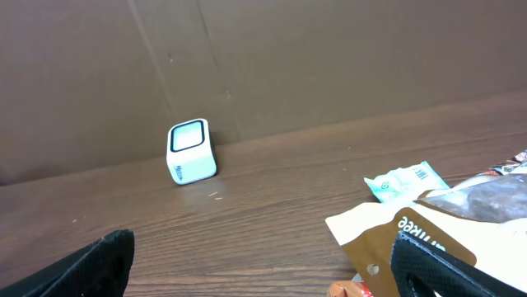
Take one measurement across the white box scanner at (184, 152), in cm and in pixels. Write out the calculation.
True size ≈ 9.5 cm
Edges: (166, 158), (213, 145)
Size in pixels = √((213 - 166)² + (158 - 145)²) = 49 px
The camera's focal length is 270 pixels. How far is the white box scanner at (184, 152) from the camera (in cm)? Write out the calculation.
Distance from the camera = focal length × true size / size in pixels = 270 × 9.5 / 49 = 52.3 cm
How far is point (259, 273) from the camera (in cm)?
30.5
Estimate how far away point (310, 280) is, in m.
0.281
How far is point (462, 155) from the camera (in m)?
0.401
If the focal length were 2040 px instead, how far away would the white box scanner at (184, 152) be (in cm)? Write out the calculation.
Distance from the camera = focal length × true size / size in pixels = 2040 × 9.5 / 49 = 395.5 cm
